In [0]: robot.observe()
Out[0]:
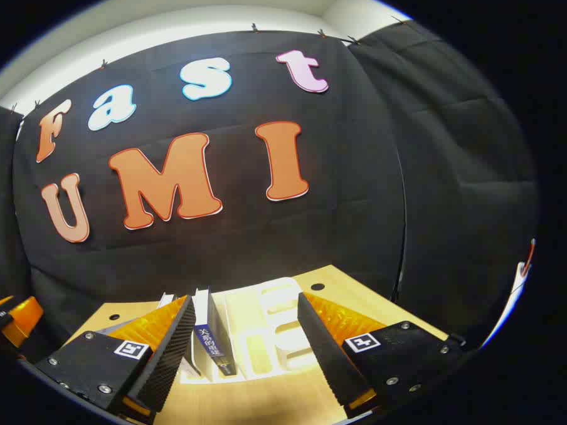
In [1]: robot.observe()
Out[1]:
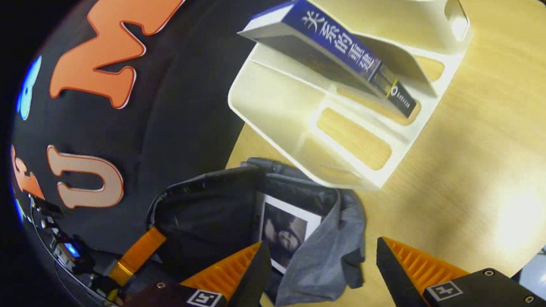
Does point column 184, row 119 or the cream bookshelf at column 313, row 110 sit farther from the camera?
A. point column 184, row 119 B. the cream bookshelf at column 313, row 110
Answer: A
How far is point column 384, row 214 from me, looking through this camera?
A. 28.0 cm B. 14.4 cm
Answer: A
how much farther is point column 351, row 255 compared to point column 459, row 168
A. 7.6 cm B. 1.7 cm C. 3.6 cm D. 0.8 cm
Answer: A
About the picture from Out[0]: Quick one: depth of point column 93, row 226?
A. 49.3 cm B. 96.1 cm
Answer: A
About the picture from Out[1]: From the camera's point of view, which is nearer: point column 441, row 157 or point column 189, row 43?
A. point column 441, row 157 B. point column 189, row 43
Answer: A
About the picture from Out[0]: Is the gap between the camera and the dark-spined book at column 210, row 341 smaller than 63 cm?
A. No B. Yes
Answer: B
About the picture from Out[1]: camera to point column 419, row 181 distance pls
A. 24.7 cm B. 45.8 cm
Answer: A
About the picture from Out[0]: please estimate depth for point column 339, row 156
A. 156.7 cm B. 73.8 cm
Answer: B
